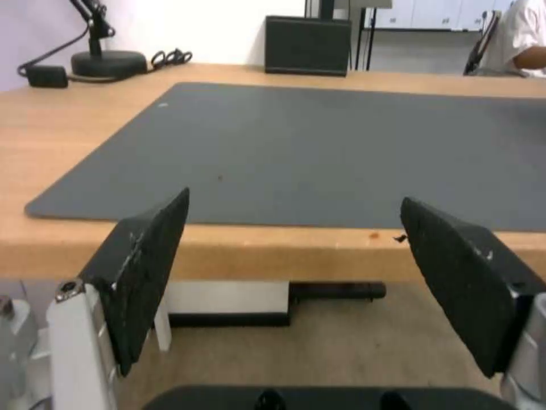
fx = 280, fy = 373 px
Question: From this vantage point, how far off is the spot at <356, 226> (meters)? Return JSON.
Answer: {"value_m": 0.212}

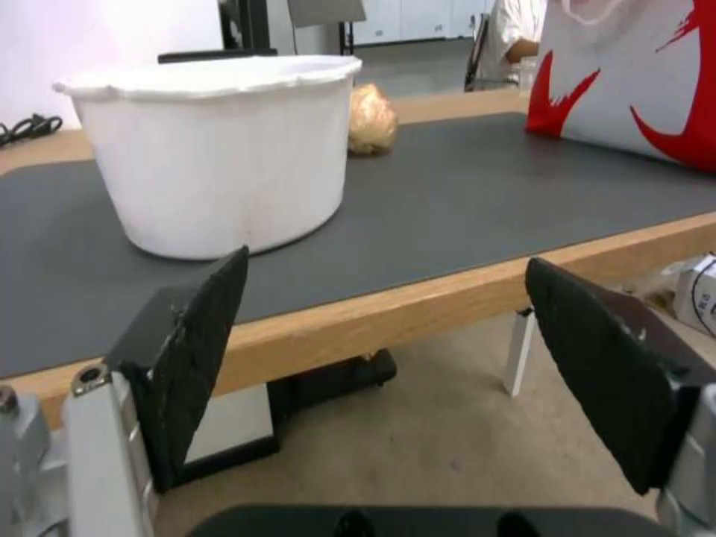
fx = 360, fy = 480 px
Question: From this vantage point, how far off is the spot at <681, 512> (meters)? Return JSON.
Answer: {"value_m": 0.071}

